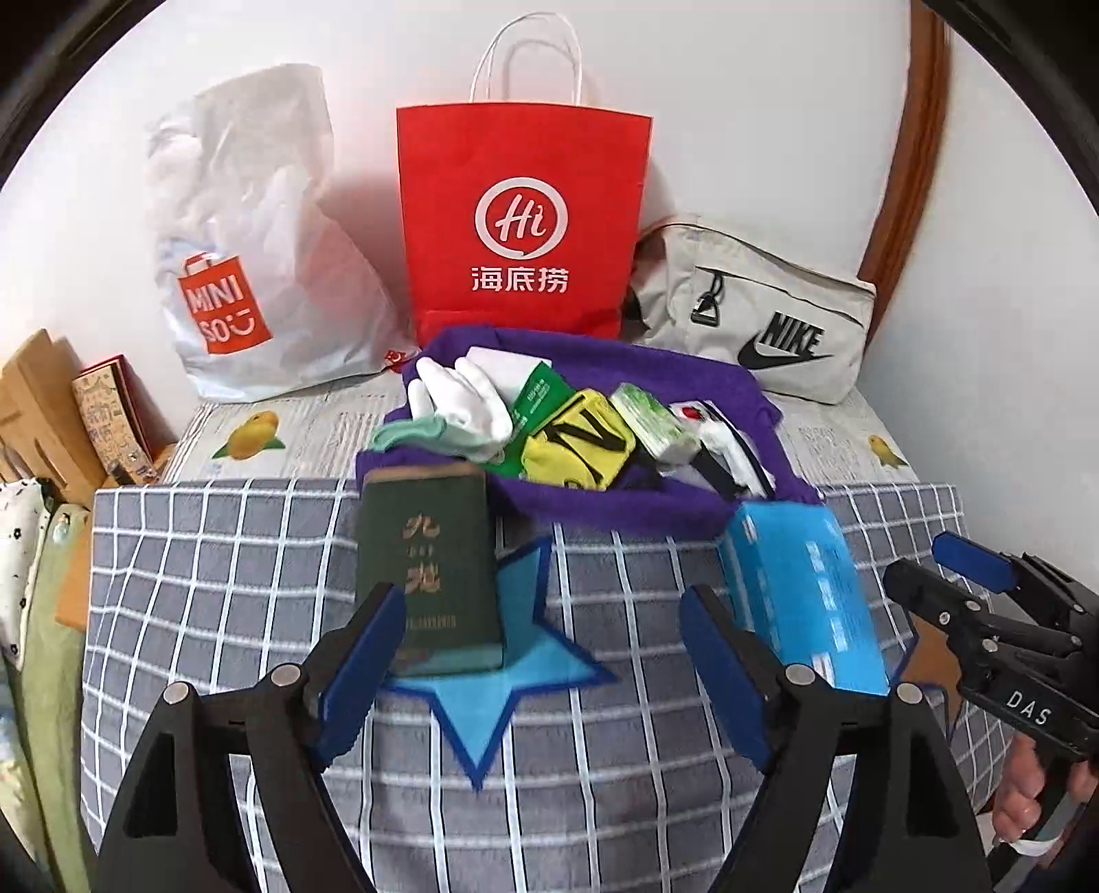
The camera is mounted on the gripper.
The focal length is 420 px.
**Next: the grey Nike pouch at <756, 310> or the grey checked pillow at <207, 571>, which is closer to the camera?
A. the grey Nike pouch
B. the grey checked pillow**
B

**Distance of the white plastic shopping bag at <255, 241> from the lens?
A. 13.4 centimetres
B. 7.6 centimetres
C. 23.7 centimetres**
C

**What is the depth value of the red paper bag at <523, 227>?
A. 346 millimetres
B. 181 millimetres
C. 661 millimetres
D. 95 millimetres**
A

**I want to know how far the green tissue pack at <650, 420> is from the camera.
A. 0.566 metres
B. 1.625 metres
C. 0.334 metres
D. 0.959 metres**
C

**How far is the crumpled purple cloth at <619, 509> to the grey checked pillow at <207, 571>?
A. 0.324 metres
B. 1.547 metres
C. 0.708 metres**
A

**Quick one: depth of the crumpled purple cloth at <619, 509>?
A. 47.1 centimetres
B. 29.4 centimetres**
B

